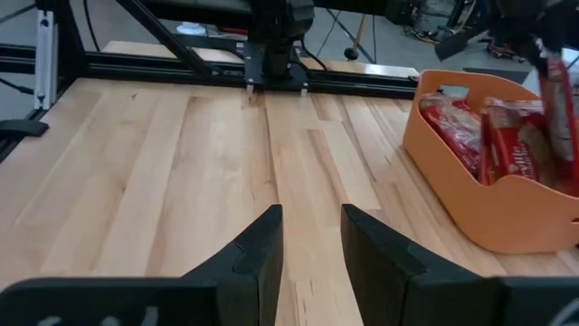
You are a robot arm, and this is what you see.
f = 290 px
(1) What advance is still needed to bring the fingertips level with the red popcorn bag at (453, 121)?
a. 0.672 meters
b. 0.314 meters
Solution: b
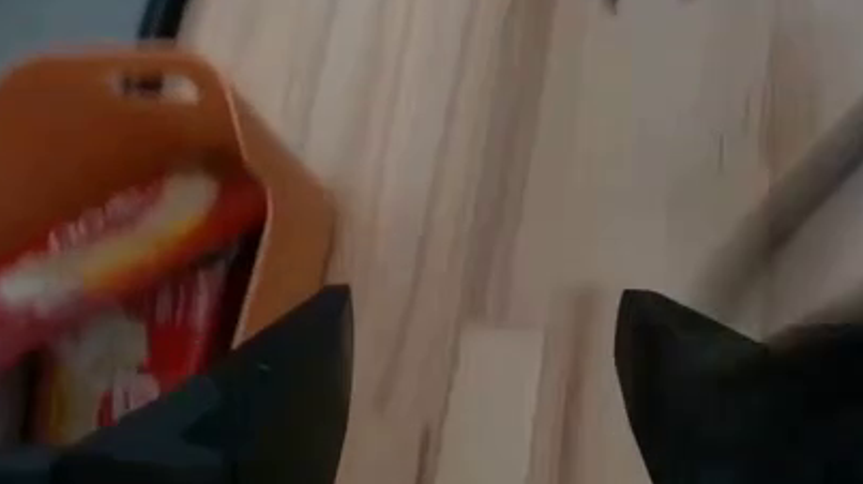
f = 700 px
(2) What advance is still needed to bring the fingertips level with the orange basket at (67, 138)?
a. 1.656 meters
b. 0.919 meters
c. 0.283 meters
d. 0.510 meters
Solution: c
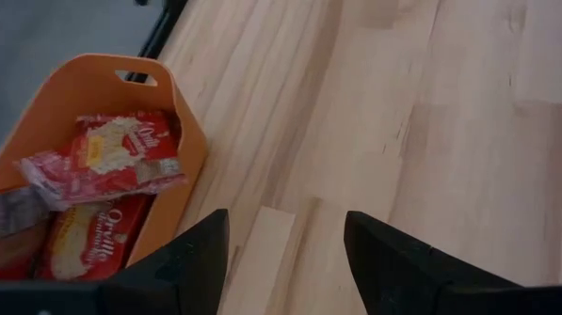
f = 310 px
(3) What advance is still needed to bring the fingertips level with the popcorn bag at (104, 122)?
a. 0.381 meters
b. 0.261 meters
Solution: b
